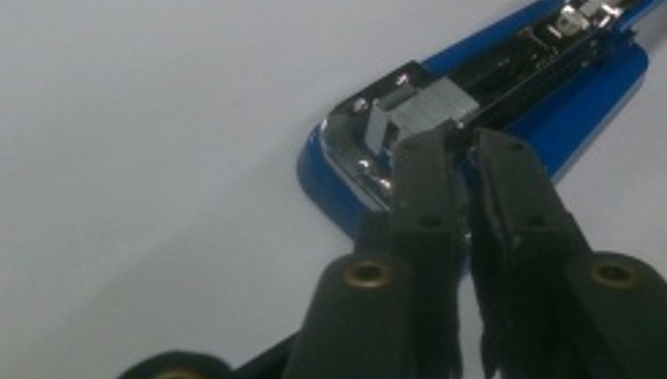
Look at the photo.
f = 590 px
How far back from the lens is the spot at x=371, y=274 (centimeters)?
7.3 centimeters

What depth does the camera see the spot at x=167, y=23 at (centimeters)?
19.9 centimeters

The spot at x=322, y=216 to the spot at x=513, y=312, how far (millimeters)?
92 millimeters

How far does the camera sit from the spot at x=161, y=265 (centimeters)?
15.2 centimeters

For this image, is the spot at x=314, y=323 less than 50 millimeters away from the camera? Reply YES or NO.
NO

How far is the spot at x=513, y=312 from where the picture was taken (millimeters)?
76 millimeters

